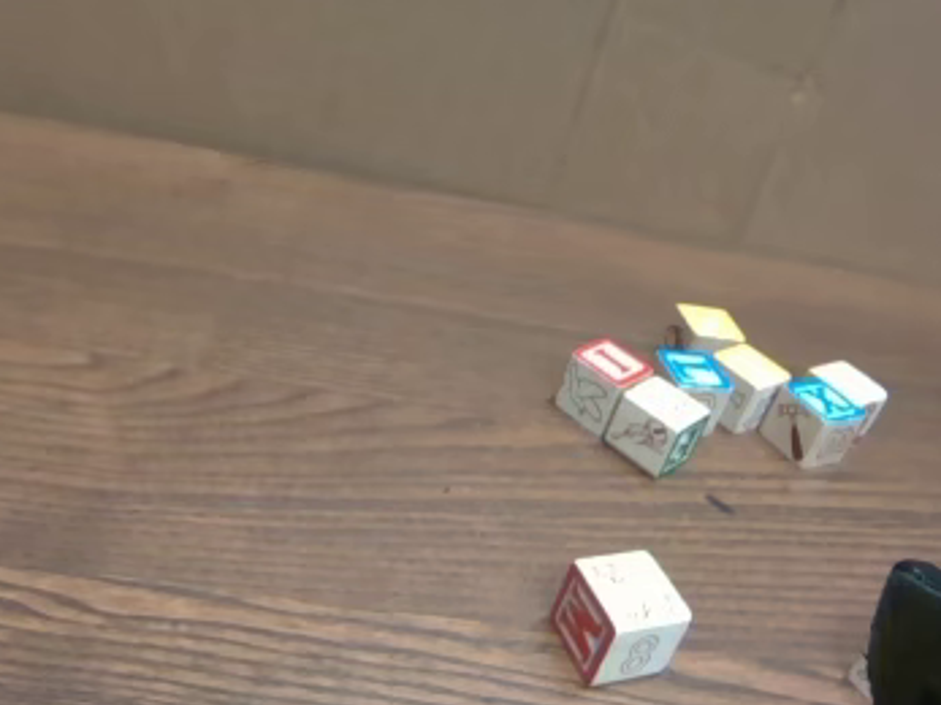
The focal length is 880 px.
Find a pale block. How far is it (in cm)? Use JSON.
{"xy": [757, 375], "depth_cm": 42.9}
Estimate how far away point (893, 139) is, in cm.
61.2
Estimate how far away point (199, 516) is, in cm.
31.6
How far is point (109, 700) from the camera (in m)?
0.250
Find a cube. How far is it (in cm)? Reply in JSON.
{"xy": [606, 367], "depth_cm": 40.4}
